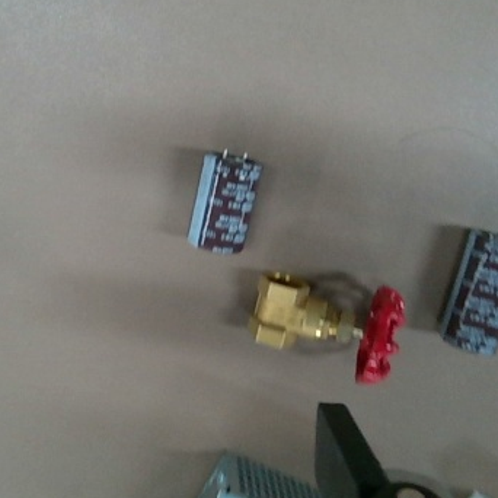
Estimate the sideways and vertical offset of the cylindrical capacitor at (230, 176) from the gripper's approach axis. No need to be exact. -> To center the cylindrical capacitor at (230, 176) on the tool axis, the gripper moves 3 cm right and 7 cm up.
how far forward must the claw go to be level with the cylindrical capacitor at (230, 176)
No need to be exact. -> Roughly 11 cm ahead of the tips.
